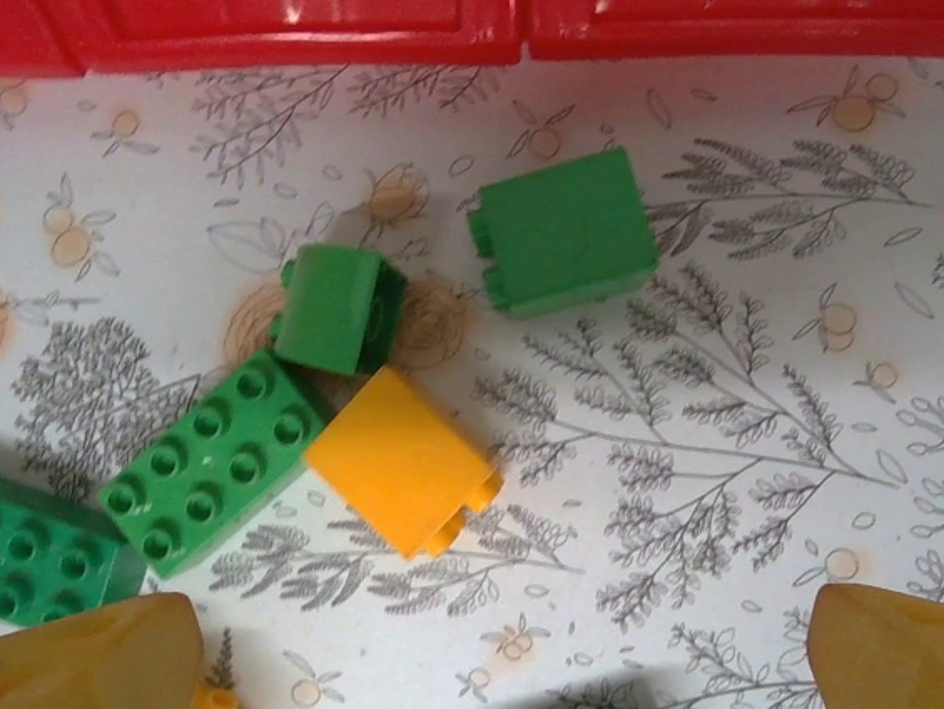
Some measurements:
Prompt: After swapping the positions of the yellow brick near column 401, row 459 and the long green brick near column 218, row 459 in an editor, which side of the long green brick near column 218, row 459 is the yellow brick near column 401, row 459 on, right or left?
Response: Left.

Prompt: Which side edge of the image is the long green brick near column 218, row 459 not nearer to than the yellow brick near column 401, row 459, left or right?
Response: Right.

